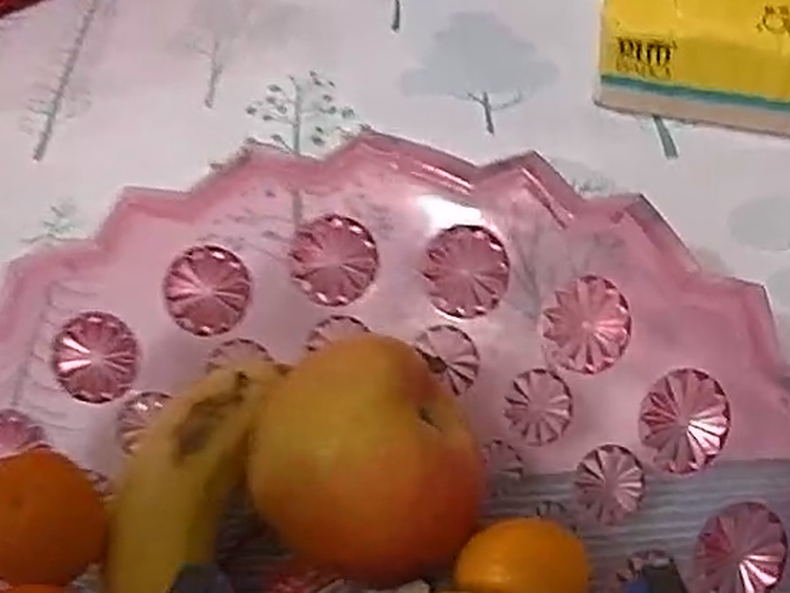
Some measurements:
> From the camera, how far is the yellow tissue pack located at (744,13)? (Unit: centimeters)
Roughly 33.4 centimeters.
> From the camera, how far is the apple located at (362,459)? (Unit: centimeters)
Roughly 21.7 centimeters.
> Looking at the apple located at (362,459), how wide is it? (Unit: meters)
Roughly 0.059 meters.
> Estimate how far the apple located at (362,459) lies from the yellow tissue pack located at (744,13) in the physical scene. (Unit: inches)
Roughly 10.1 inches.
